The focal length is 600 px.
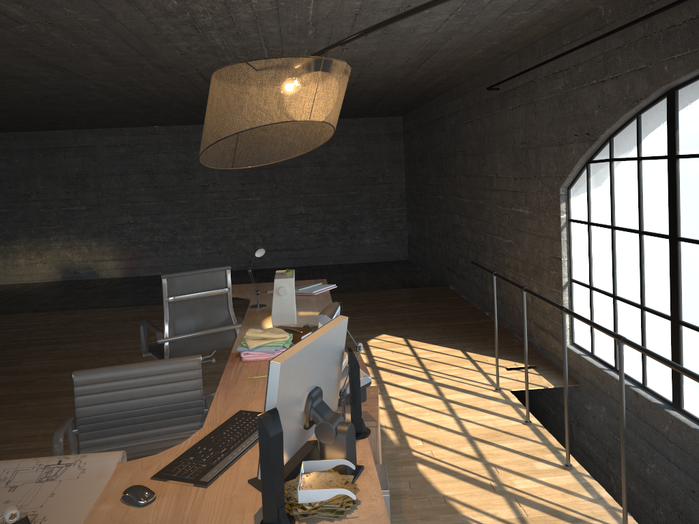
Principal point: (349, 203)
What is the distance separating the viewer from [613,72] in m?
3.60

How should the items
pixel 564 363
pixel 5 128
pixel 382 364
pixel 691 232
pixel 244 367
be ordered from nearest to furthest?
1. pixel 244 367
2. pixel 564 363
3. pixel 382 364
4. pixel 5 128
5. pixel 691 232

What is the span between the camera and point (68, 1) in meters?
3.09

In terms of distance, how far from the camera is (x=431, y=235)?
8.91 m

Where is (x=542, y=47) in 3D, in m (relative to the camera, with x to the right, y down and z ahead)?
(1.47, -1.19, 4.60)

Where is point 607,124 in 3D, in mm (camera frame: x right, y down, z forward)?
(1584, -484, 3693)

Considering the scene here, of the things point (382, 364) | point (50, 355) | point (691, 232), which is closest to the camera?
point (382, 364)

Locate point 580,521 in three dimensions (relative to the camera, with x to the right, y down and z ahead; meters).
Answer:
(1.01, 1.39, 2.64)

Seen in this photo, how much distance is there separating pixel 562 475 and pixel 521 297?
7.87 ft

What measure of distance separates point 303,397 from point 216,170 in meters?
9.28

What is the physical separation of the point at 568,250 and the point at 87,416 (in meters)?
3.41

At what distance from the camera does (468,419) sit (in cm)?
376

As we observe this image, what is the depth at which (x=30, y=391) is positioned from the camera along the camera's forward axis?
4.66 metres

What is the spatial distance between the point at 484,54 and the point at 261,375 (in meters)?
3.62

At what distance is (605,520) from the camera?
264 centimetres

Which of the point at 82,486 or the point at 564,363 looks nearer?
the point at 82,486

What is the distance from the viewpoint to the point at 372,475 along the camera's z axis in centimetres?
167

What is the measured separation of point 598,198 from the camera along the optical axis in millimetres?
24652

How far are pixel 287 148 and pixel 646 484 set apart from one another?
3037 millimetres

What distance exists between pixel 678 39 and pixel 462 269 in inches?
180

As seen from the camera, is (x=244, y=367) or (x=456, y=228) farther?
(x=456, y=228)

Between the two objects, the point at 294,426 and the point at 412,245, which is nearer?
the point at 294,426

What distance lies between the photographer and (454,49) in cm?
484
